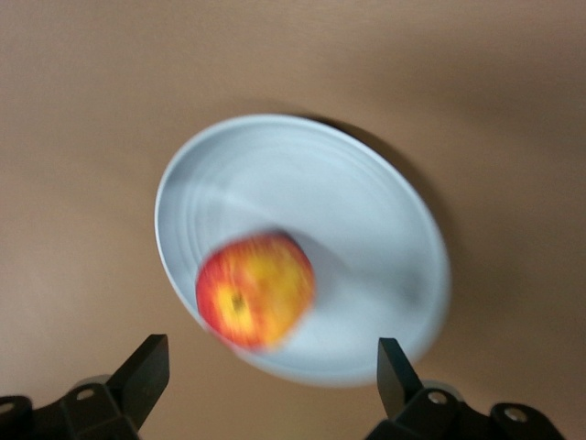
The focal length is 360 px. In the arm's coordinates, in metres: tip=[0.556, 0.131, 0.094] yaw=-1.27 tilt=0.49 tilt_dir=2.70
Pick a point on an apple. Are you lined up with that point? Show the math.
Apple: pixel (255, 284)
Spot straight below the gripper: (309, 290)
Gap right in the image ≈ -0.026 m
Gap up in the image ≈ 0.011 m
Image right, in the arm's axes = (cos(yaw), sin(yaw)) = (cos(-1.27), sin(-1.27)) = (0.296, -0.955)
Image up, in the arm's axes = (-sin(yaw), cos(yaw)) = (0.955, 0.296)
Move = gap right × image right + gap up × image up = -0.026 × (0.296, -0.955) + 0.011 × (0.955, 0.296) = (0.003, 0.028) m
New position = tip + move = (0.556, 0.131) + (0.003, 0.028) = (0.559, 0.159) m
Length of the move = √(0.003² + 0.028²) = 0.028 m
Lined up (within 0.02 m)? 0.028 ≥ 0.02, so no
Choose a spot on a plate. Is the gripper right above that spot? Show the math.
Plate: pixel (257, 173)
Spot straight below the gripper: (309, 290)
Gap right in the image ≈ -0.047 m
Gap up in the image ≈ 0.058 m
Image right, in the arm's axes = (cos(yaw), sin(yaw)) = (cos(-1.27), sin(-1.27)) = (0.296, -0.955)
Image up, in the arm's axes = (-sin(yaw), cos(yaw)) = (0.955, 0.296)
Move = gap right × image right + gap up × image up = -0.047 × (0.296, -0.955) + 0.058 × (0.955, 0.296) = (0.041, 0.062) m
New position = tip + move = (0.556, 0.131) + (0.041, 0.062) = (0.597, 0.193) m
Length of the move = √(0.041² + 0.062²) = 0.074 m
Lined up (within 0.02 m)? 0.074 ≥ 0.02, so no
